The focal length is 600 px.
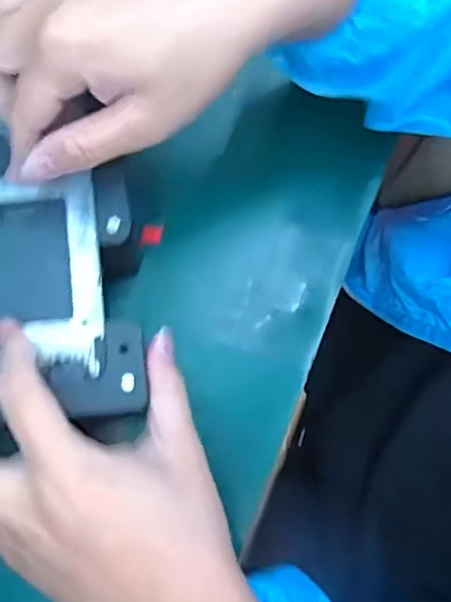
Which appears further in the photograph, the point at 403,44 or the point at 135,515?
the point at 403,44

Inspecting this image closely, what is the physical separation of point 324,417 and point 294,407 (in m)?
0.173

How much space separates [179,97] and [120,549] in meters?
0.197

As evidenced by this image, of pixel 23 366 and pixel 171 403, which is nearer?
pixel 23 366

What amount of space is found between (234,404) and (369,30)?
0.206 meters

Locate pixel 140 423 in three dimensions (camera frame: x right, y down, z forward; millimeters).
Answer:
(-41, 58, 280)

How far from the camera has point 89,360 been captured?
288 millimetres

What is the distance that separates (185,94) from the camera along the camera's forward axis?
26.9 centimetres

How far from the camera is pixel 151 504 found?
25.4 cm

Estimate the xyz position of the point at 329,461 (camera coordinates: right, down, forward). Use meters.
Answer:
(0.084, 0.133, 0.501)

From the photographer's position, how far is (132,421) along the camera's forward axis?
281mm

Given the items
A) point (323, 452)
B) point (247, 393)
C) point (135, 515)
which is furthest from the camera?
point (323, 452)

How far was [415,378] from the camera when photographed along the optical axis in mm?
515

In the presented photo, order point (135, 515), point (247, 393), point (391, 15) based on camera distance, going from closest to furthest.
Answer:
1. point (135, 515)
2. point (391, 15)
3. point (247, 393)

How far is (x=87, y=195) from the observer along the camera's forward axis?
1.030 ft

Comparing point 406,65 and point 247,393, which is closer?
point 406,65

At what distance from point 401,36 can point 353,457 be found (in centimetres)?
33.0

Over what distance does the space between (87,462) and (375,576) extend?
0.779 ft

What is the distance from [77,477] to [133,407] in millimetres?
45

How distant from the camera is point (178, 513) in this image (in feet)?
0.839

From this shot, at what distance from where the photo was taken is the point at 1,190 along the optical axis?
0.310 m

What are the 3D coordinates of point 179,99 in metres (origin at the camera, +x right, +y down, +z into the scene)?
(-0.021, -0.089, 0.269)

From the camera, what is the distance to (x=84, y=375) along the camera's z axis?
286mm
